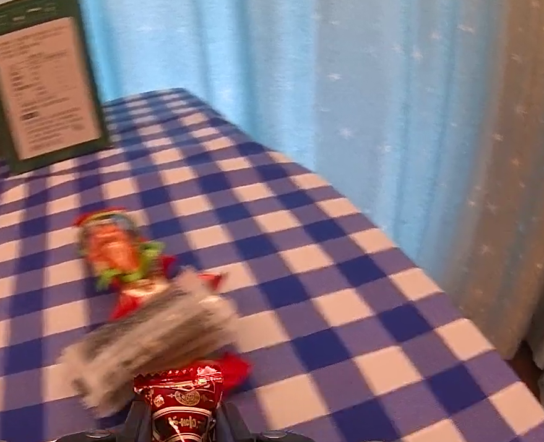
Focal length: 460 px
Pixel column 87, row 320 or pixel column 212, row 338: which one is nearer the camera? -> pixel column 212, row 338
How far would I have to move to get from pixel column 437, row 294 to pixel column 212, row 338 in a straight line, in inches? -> 6.1 inches
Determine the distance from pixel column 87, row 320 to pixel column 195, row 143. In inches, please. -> 11.3 inches
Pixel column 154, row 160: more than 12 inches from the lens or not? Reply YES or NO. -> YES
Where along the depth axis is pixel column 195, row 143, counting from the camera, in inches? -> 20.5 inches
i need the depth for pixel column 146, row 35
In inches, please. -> 29.4 inches
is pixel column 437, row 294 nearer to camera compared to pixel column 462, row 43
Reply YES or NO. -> YES
